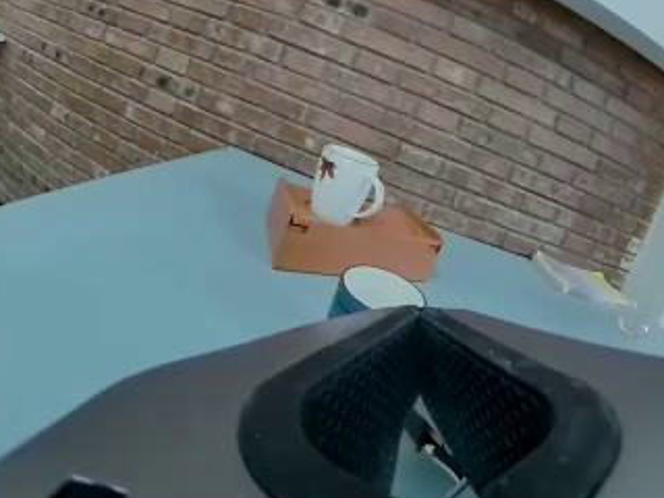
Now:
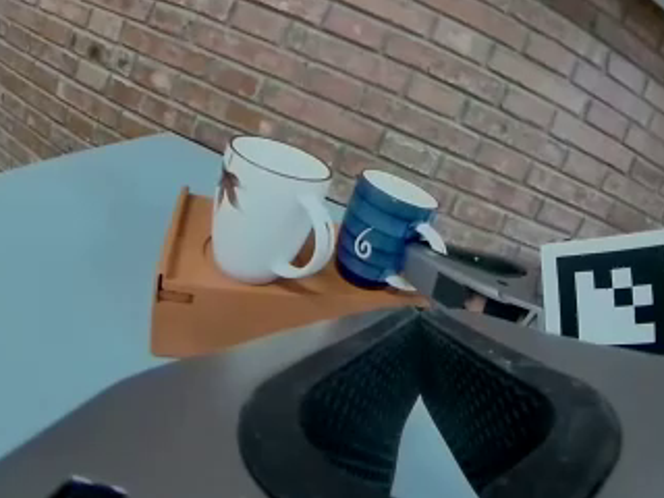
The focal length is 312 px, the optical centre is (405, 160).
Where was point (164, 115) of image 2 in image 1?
[228, 133]
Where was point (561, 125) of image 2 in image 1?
[535, 135]
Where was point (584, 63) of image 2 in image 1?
[552, 86]
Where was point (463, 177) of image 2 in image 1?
[460, 177]
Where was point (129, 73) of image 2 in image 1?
[196, 100]
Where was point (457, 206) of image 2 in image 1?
[456, 199]
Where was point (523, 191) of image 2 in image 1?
[508, 188]
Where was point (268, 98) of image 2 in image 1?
[312, 120]
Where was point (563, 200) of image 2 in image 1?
[541, 194]
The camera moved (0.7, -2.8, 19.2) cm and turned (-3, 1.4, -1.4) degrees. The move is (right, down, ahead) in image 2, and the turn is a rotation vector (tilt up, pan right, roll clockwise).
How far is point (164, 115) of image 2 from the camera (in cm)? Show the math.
In image 1: (228, 133)
Lens distortion: too large to triangulate
Estimated depth ~ 53.5 cm
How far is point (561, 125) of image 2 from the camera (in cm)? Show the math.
In image 1: (535, 135)
Lens distortion: too large to triangulate
Estimated depth ~ 58.8 cm
